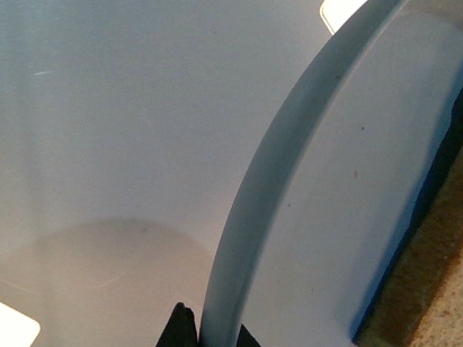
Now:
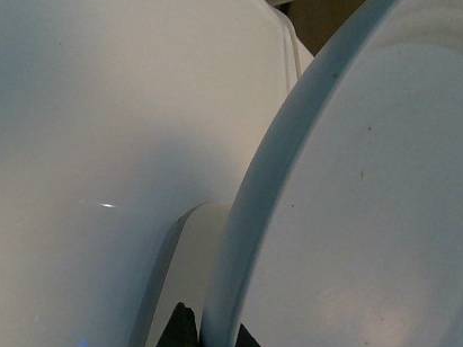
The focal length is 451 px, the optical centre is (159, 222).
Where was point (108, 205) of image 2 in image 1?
hidden
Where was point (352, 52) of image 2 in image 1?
on the gripper
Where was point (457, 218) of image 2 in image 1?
out of view
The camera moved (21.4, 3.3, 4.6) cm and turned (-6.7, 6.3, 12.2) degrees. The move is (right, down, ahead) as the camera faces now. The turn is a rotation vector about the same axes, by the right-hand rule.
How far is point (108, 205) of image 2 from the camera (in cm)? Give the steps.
Same point in image 1: hidden, so can't triangulate
Estimated depth ≈ 41.7 cm
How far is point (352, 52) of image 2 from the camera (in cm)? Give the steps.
Same point in image 1: it moves with the camera, so can't triangulate
Estimated depth ≈ 8.2 cm
